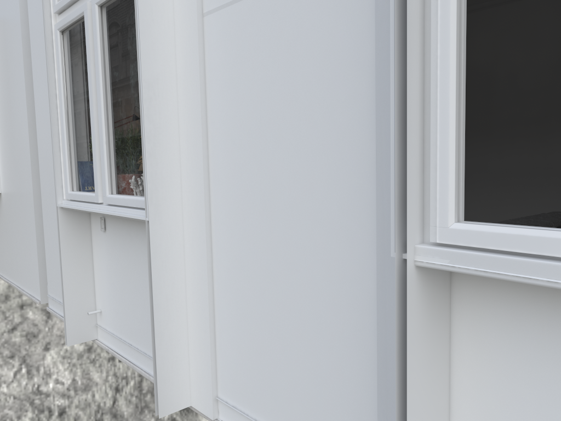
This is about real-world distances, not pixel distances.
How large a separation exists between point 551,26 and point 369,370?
207 inches

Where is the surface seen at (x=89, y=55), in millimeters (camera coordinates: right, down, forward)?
(-886, -708, 2248)

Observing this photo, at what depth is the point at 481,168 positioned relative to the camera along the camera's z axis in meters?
5.90

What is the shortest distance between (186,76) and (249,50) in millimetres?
357

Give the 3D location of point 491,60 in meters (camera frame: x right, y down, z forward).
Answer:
(2.48, -1.74, 5.70)

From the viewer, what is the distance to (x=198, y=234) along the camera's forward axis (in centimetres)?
187

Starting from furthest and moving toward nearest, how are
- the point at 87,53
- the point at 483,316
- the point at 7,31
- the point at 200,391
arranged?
the point at 7,31
the point at 87,53
the point at 200,391
the point at 483,316

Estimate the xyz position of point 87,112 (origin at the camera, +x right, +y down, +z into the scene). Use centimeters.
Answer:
(-94, -47, 237)

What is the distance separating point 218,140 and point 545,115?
15.7ft

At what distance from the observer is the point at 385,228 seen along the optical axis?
121 cm

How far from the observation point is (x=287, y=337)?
157cm

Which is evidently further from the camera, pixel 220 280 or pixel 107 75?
pixel 107 75

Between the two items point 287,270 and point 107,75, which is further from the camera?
point 107,75

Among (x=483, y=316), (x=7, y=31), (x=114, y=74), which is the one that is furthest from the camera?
(x=7, y=31)

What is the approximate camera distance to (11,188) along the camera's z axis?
405cm

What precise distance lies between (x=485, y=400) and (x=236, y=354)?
95cm

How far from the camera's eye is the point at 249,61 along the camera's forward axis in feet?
5.24

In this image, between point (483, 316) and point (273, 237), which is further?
point (273, 237)

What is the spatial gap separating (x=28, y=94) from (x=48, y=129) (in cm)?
55

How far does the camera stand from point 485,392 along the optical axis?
108cm

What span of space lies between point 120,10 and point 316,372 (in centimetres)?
162

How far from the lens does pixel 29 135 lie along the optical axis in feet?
11.7

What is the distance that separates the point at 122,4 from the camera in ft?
6.57
